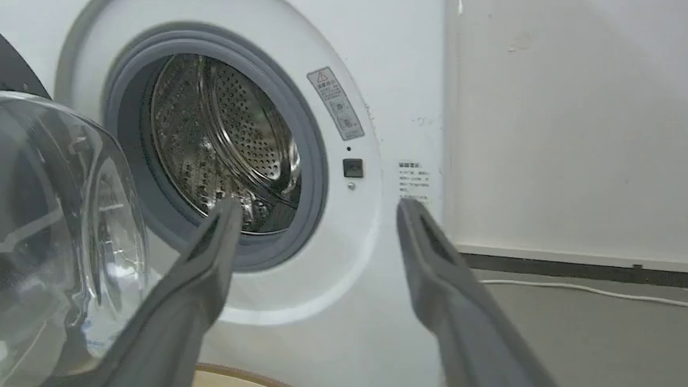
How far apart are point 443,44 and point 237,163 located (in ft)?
2.140

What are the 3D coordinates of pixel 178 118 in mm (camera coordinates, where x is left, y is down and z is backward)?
(302, -137, -677)

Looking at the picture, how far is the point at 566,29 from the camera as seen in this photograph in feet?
2.470

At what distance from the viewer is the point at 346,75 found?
387 millimetres

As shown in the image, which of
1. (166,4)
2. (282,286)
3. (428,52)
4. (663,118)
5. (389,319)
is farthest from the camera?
(663,118)

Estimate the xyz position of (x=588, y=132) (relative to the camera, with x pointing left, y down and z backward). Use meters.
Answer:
(-0.491, -0.124, -0.820)

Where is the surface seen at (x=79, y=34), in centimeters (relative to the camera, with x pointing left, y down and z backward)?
(33.9, -20.5, -45.9)

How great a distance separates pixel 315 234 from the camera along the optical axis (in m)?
0.487

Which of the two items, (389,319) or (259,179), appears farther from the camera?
(259,179)

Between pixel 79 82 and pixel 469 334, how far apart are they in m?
0.602

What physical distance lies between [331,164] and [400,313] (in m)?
0.196

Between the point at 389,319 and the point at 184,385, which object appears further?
the point at 389,319

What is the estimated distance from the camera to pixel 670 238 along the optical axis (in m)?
0.862

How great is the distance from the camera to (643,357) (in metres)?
0.748

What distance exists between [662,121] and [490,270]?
1.534ft

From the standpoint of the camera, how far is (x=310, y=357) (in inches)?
21.79

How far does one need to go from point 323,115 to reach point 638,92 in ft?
2.246

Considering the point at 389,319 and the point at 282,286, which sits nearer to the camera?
the point at 389,319

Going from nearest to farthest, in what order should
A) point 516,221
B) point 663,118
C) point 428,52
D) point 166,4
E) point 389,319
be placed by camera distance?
1. point 428,52
2. point 166,4
3. point 389,319
4. point 663,118
5. point 516,221

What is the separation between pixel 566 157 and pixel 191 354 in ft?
3.046

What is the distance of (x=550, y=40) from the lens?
2.519 ft

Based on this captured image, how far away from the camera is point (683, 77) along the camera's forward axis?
2.420 feet

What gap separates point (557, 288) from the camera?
3.072 ft
